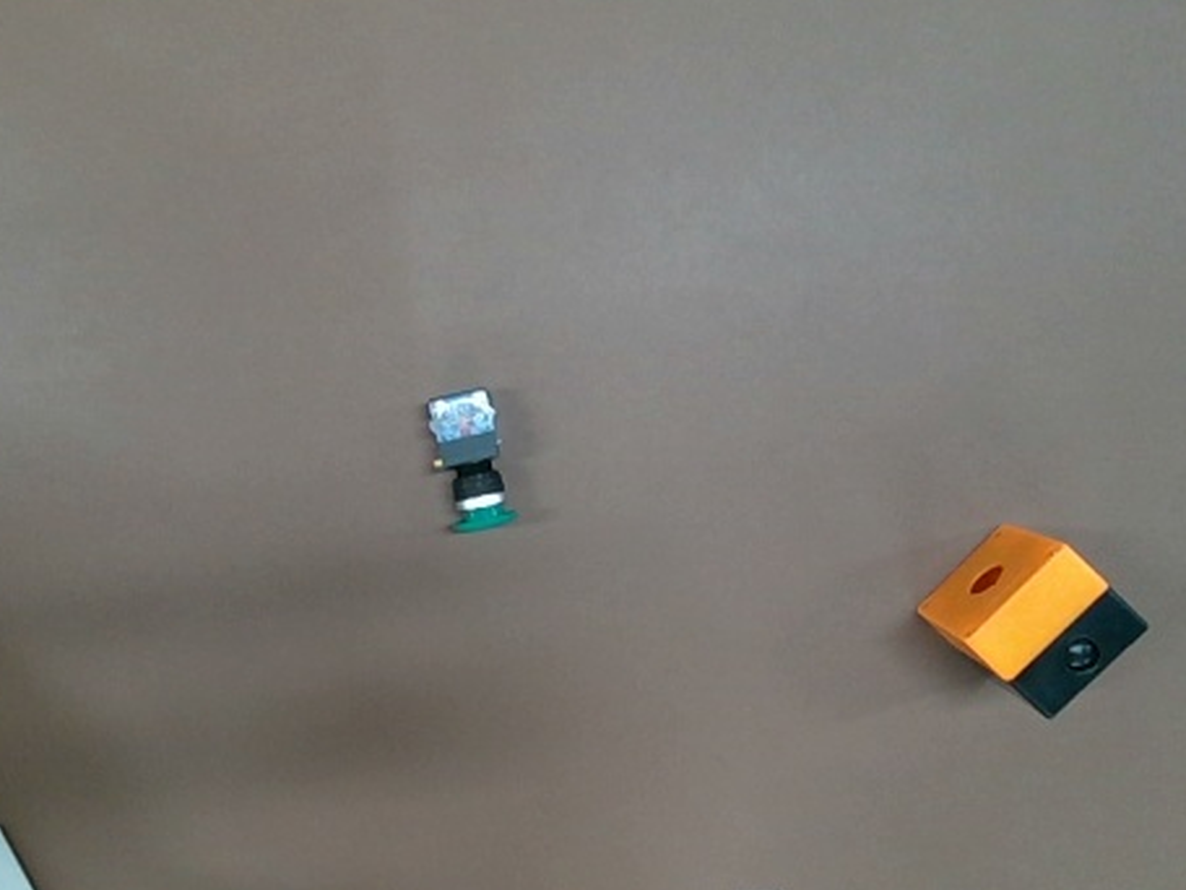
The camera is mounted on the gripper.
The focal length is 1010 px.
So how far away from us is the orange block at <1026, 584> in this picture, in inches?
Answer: 20 inches.
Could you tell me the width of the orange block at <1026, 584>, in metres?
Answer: 0.07 metres.
